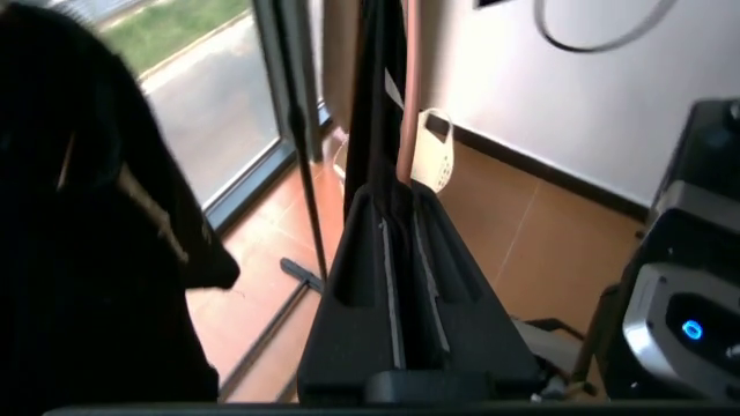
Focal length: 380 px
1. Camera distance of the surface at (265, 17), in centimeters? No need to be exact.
100 centimeters.
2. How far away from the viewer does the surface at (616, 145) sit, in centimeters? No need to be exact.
136 centimeters.
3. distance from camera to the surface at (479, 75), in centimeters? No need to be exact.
144 centimeters.
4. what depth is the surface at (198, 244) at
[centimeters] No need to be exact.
58 centimeters.
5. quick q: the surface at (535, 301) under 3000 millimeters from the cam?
Yes.
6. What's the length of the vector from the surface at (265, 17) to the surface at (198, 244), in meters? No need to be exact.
0.71 meters.
